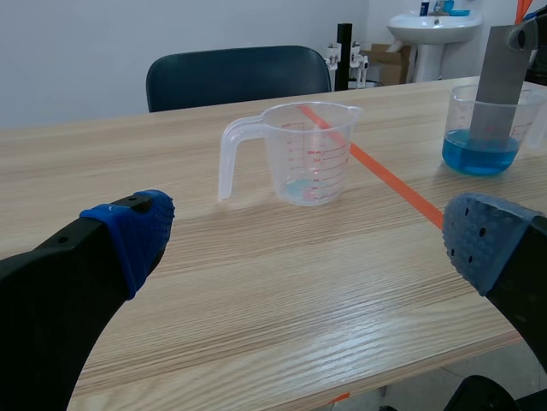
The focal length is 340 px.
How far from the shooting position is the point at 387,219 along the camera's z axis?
327 mm

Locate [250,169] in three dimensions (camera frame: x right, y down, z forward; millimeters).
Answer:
(-33, -54, 430)

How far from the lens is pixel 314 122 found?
0.364 metres

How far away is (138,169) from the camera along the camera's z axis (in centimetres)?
44.6

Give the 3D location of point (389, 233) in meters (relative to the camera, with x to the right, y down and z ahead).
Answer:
(0.104, 0.020, 0.310)

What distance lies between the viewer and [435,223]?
32.0cm

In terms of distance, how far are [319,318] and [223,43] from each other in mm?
1516

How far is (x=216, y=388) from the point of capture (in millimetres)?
195

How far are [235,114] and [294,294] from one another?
17.65 inches

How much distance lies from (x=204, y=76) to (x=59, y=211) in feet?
1.544

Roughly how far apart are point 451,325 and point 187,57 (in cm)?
71.2

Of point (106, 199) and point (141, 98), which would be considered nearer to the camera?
point (106, 199)

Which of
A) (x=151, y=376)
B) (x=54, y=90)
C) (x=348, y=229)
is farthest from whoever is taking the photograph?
(x=54, y=90)

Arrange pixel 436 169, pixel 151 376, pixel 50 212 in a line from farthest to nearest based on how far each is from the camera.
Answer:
pixel 436 169
pixel 50 212
pixel 151 376

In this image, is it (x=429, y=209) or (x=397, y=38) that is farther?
(x=397, y=38)

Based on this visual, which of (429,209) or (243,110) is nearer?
(429,209)

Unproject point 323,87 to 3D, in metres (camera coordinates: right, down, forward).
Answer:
(0.110, -0.289, 0.782)

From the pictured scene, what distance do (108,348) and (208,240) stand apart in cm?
12.2

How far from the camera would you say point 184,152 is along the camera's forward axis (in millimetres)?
482

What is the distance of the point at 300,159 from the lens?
0.324 metres

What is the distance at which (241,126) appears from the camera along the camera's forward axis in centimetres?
33.3

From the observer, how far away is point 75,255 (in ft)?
0.237

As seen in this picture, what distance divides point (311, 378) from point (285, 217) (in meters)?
0.169
